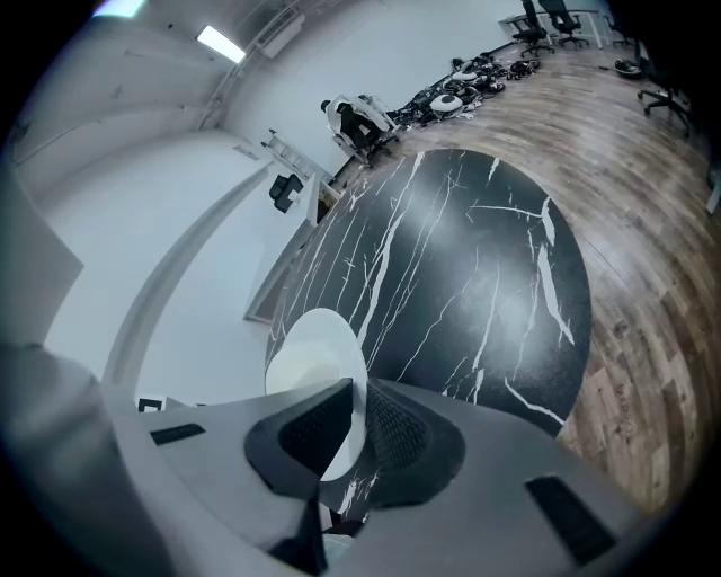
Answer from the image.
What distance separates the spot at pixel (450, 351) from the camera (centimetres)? 15.4 cm
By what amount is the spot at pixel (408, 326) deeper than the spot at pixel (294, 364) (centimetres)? 4.4 cm
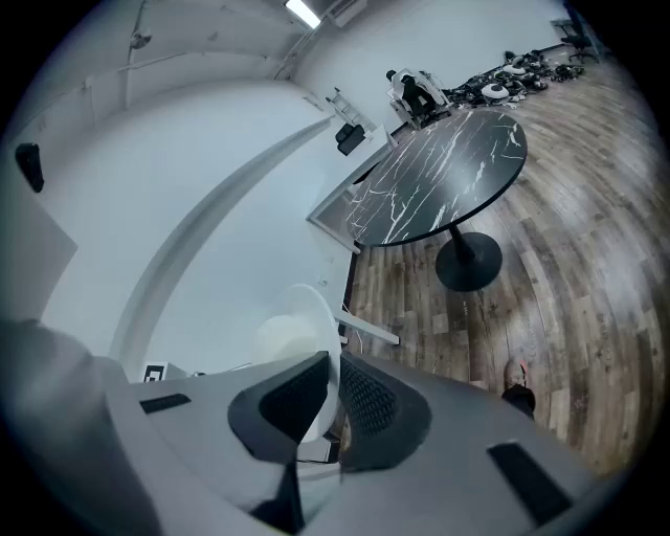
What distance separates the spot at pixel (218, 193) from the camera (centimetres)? 94.6 cm
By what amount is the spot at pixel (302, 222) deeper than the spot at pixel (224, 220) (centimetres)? 48.6 cm
